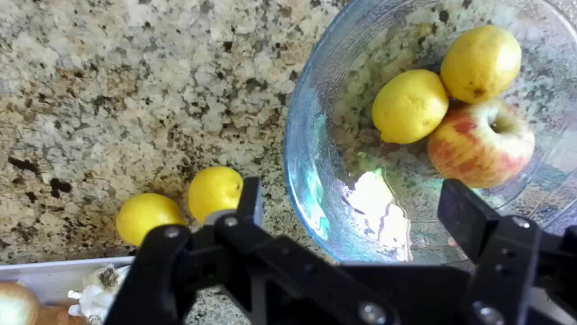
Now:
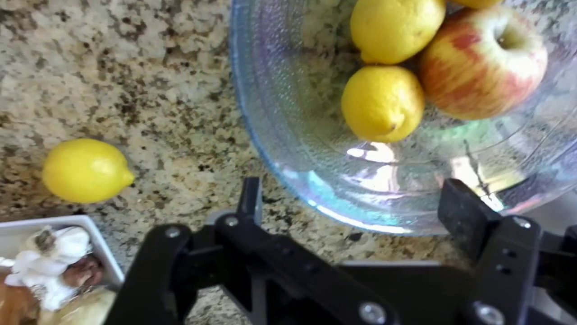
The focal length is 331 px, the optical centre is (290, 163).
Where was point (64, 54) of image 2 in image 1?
[143, 128]
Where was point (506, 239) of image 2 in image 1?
on the gripper
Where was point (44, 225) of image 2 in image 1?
[108, 264]
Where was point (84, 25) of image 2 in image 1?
[162, 107]
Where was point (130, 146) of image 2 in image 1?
[184, 198]
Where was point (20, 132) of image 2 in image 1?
[99, 186]
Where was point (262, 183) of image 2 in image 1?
[291, 231]
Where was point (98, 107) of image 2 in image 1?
[163, 167]
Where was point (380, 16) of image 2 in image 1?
[396, 109]
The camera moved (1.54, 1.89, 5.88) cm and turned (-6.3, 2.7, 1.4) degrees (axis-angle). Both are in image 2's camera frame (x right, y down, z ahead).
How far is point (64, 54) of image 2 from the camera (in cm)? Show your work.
In image 1: (143, 128)
Lens distortion: small
With the camera's turn undone = (143, 128) rotated by (6.3, -2.7, -1.4) degrees = (120, 93)
Shift in x = 120 - 64 = 56 px
Pixels from centre = 120 - 290 = -170 px
Depth = (focal length · move right - pixels from centre · move ahead) / shift = (331 · 1.54 - (-170) · 5.88) / 56 = (509.74 - (-999.6)) / 56 = 1509.34 / 56 = 27.0 cm
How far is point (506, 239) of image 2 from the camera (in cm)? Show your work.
In image 1: it moves with the camera, so can't triangulate
Depth ≈ 10.1 cm
